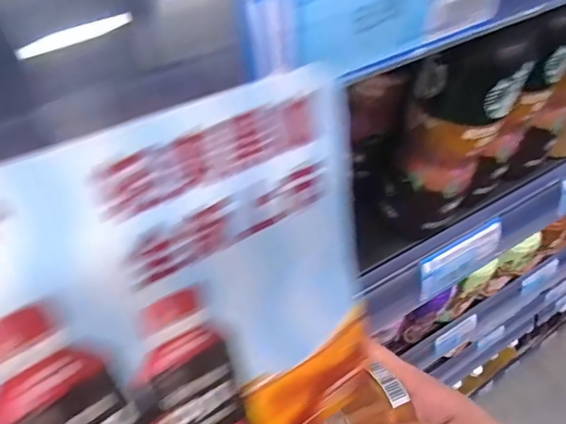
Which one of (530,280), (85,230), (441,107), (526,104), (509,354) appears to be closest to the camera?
(85,230)

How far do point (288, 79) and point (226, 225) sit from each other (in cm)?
2.8

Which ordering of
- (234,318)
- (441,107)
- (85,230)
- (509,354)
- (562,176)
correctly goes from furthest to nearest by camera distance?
(509,354) → (562,176) → (441,107) → (234,318) → (85,230)

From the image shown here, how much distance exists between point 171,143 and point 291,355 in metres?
0.053

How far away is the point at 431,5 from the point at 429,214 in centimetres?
20.4

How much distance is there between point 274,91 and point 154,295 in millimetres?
41

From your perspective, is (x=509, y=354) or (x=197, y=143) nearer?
(x=197, y=143)

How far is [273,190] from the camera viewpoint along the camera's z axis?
3.65 inches

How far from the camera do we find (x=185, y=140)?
7.9 centimetres

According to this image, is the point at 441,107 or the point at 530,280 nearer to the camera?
the point at 441,107

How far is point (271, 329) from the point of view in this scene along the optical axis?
3.95 inches

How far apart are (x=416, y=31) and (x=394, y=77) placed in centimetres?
17.0

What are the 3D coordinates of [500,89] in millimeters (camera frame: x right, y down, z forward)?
(110, -61, 265)

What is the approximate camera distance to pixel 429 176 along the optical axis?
1.020ft

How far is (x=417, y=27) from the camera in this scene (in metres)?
0.140

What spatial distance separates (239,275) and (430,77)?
22.2 centimetres

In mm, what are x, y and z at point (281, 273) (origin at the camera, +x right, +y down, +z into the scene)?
(-1, 13, 99)

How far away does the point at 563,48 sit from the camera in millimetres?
291

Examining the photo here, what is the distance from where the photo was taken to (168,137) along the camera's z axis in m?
0.077

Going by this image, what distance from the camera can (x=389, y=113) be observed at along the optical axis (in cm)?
31.9

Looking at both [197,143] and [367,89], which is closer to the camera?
[197,143]

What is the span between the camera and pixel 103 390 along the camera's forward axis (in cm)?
8.0

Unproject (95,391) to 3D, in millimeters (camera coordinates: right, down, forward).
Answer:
(-33, 31, 79)
